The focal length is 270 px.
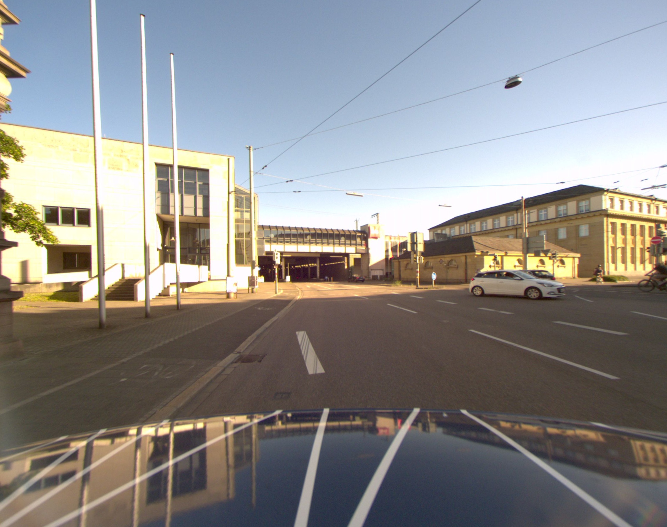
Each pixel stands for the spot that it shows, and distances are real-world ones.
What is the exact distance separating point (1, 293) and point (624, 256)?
65.0m

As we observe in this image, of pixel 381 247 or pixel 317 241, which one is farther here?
pixel 381 247

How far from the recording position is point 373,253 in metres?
54.3

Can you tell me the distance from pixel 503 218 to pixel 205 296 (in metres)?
58.5

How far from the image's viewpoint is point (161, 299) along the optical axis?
1626 cm

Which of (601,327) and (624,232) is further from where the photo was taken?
(624,232)

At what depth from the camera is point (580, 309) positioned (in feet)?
33.0

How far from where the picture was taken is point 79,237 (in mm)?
18312

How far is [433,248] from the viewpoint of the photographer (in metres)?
39.3

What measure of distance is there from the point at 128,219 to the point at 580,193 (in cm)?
6061

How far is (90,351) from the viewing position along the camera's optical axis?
17.6ft

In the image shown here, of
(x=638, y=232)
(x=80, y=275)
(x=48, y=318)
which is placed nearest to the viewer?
(x=48, y=318)

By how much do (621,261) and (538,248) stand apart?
27.1 metres

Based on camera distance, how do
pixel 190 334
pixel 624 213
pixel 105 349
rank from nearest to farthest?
1. pixel 105 349
2. pixel 190 334
3. pixel 624 213

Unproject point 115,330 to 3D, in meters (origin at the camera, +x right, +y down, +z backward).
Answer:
(-6.25, 1.91, -7.38)

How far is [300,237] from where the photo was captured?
5110 cm

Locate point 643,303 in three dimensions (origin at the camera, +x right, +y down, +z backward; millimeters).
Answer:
(12880, 1676, -11440)

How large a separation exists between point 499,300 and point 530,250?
2177cm

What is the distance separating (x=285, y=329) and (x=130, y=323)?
5.29 meters

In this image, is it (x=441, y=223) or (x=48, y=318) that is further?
(x=441, y=223)

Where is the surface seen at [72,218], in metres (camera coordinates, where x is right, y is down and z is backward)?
(-22.51, -3.84, -22.49)

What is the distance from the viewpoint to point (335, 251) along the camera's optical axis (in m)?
51.4

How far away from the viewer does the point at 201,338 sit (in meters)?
6.56
